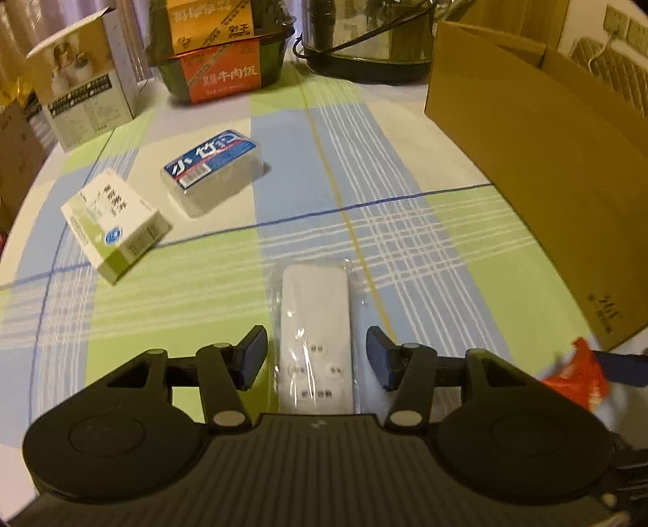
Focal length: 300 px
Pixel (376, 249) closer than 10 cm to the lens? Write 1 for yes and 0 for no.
0
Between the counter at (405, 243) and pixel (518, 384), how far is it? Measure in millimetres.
Around 159 mm, point to point.
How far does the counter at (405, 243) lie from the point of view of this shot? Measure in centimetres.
22.1 cm from the camera.
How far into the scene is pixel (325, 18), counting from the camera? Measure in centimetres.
32.6 cm from the camera.
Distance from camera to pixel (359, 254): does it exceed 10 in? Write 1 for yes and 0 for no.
0
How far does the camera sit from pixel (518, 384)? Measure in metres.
It's about 0.069 m away.
